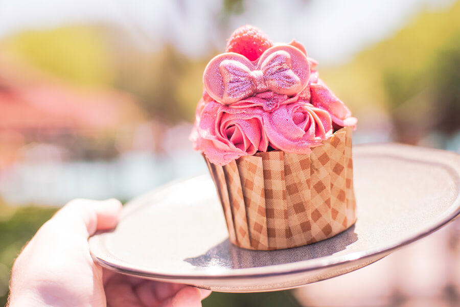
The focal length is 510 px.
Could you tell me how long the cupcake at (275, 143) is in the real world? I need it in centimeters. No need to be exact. 10 centimeters
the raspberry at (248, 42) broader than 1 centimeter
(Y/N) Y
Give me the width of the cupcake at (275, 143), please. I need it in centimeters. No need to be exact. 7 centimeters
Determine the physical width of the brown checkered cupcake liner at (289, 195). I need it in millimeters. 62 millimeters
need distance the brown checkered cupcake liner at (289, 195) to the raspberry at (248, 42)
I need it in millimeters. 74 millimeters
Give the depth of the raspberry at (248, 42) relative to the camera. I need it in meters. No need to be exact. 0.24 meters
